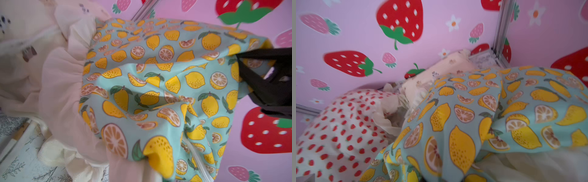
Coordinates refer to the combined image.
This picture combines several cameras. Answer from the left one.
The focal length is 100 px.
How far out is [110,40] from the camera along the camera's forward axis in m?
0.21

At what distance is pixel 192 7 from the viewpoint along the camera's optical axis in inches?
15.90

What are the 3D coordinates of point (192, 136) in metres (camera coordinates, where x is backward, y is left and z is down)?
(-0.118, -0.057, 0.047)

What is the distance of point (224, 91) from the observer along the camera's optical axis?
13.0 cm

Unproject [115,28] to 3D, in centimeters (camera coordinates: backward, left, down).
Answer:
(-23.4, 6.3, -14.1)

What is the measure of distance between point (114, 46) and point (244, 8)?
43.9 centimetres

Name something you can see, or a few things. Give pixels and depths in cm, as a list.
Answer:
- fabric (158,79): 11.9 cm
- white zipper (194,157): 13.1 cm

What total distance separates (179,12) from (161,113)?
1.657 feet

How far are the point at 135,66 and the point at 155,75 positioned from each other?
2.5 centimetres

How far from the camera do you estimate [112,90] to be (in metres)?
0.11

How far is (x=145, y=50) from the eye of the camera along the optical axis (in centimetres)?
15.0

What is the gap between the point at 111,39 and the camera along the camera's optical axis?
0.21m

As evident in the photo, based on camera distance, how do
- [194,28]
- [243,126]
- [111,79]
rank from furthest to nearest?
[243,126] > [194,28] > [111,79]

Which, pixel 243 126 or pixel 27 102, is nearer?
pixel 27 102

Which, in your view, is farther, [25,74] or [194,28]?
[25,74]

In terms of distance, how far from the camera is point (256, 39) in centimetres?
11.3

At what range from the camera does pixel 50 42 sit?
0.18 metres
